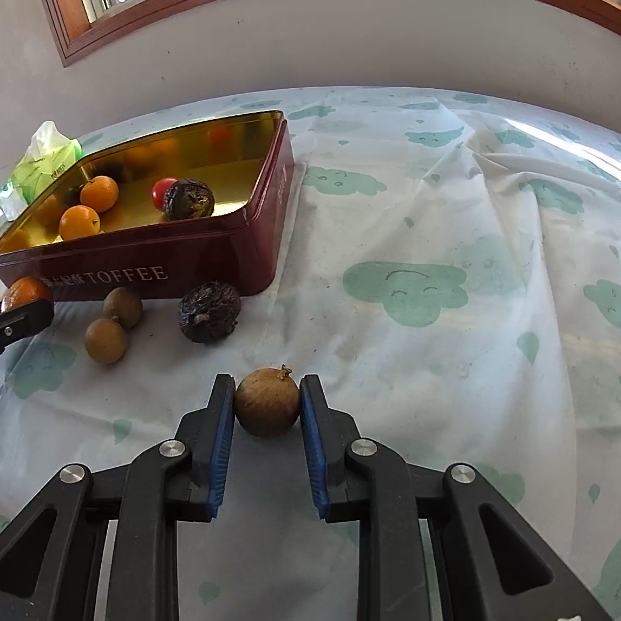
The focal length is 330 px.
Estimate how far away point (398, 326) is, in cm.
14.9
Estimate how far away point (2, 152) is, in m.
1.016
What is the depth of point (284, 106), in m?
0.428
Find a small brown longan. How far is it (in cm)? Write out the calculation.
Pixel: (267, 401)
Opposite edges: (263, 368), (272, 437)
Size in pixels = √((272 − 263)² + (437 − 368)²) = 70 px
Real size ≈ 2.5 cm
Distance from the camera = focal length × real size / size in pixels = 330 × 2.5 / 70 = 11.8 cm
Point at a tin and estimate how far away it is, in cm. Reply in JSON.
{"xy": [262, 224], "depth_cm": 16.8}
